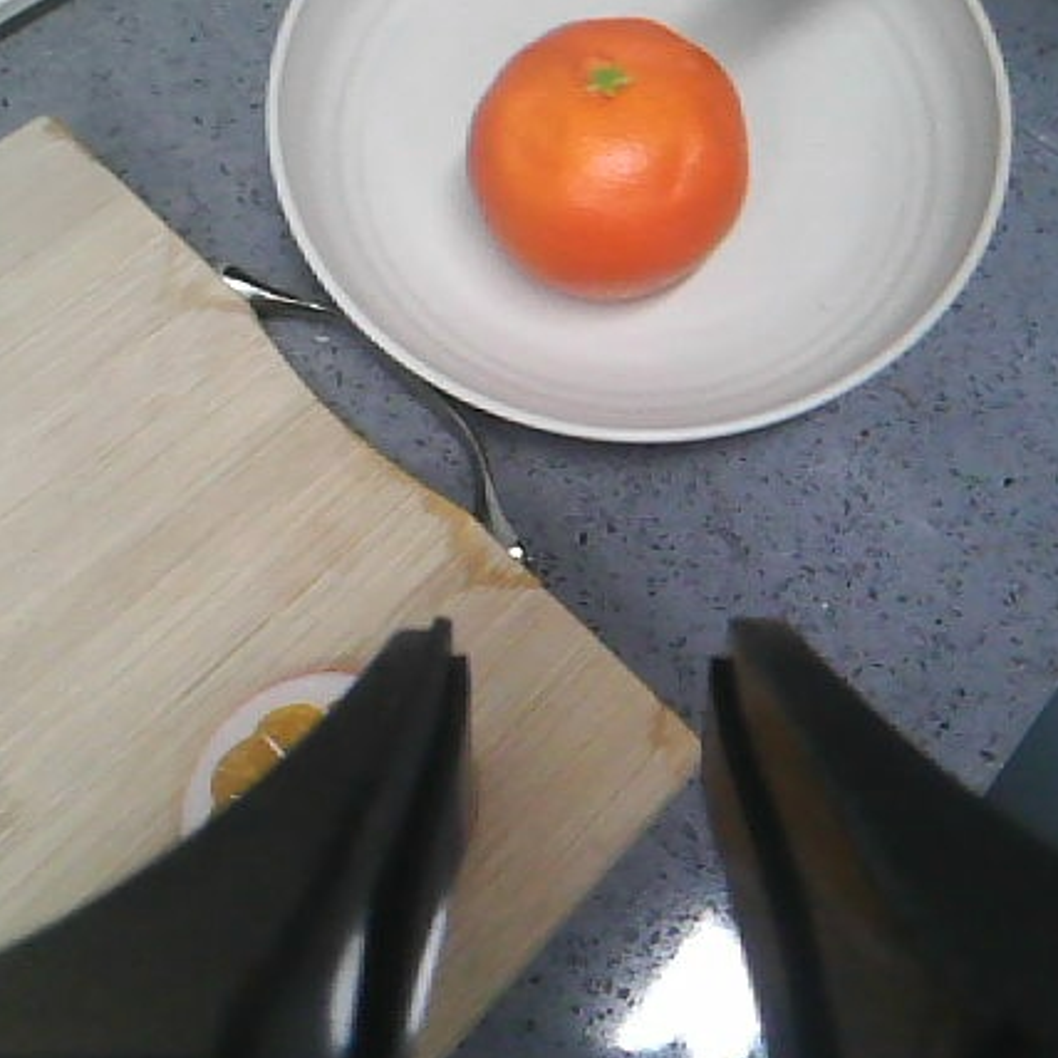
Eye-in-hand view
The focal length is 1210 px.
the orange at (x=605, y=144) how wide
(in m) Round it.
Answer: 0.07 m wide.
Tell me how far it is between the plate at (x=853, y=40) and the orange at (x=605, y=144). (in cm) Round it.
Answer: The distance is about 13 cm.
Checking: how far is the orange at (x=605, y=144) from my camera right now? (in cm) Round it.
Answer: Depth: 29 cm.
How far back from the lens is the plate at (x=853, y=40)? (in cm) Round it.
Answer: The camera is 38 cm from the plate at (x=853, y=40).
